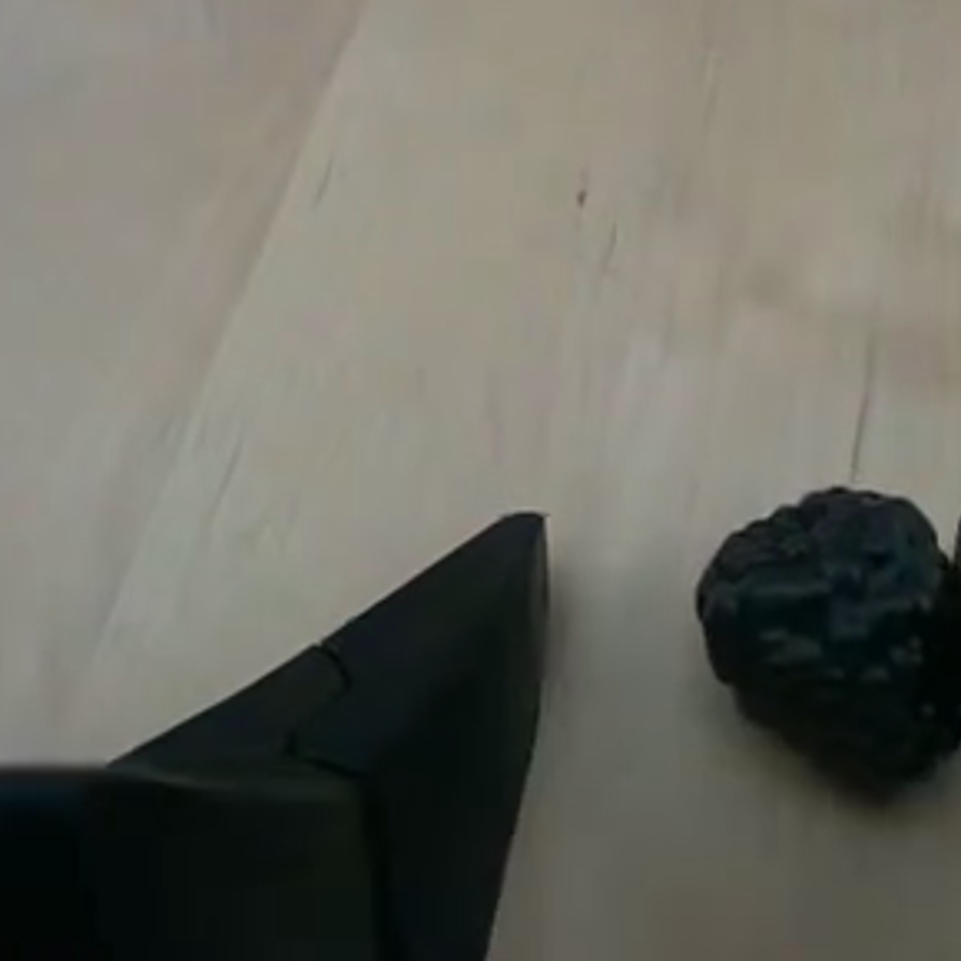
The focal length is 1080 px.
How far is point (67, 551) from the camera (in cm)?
11.0
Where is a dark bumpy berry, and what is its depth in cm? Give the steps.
Pixel: (836, 624)
Endpoints: (779, 509), (915, 782)
Size in the image = √((915 − 779)² + (782 − 509)²) = 305 px
Real size ≈ 2.6 cm
Distance = focal length × real size / size in the image = 1080 × 2.6 / 305 = 9.2 cm
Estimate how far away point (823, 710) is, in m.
0.09
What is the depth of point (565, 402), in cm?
11.6
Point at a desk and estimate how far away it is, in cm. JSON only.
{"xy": [226, 273], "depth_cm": 12.4}
